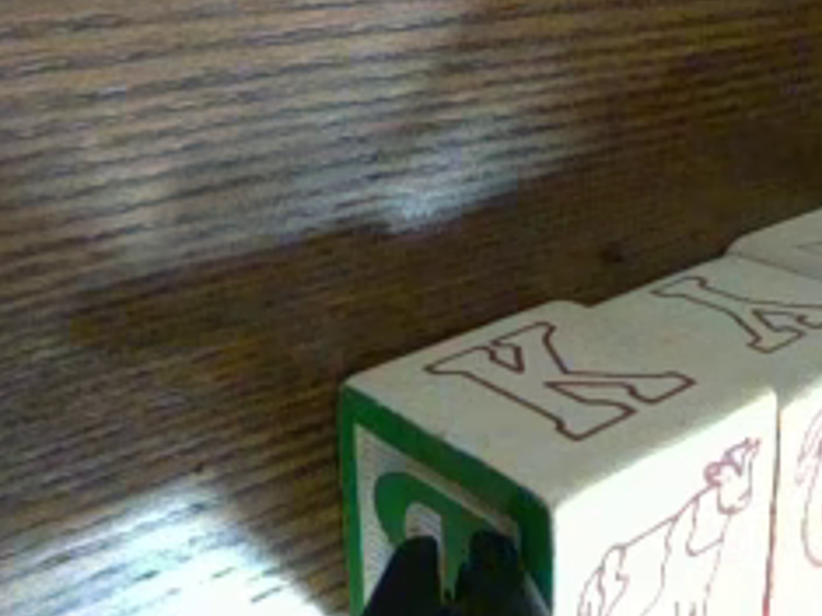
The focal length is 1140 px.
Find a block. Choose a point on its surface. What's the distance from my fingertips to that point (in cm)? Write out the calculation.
Where the fingertips would meet: at (453, 597), depth ≈ 9.5 cm
Block: at (550, 435), depth ≈ 9.9 cm
Ahead = object depth − fingertip depth = 9.9 − 9.5 = 0.4 cm
Right of the fingertips ≈ 0.8 cm
Down from the fingertips ≈ -1.3 cm
Distance = √(ahead² + right² + down²) = √(0.4² + 0.8² + (-1.3)²) = 1.6 cm
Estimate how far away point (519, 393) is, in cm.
10.8
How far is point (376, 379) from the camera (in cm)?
11.0
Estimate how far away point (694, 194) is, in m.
0.144
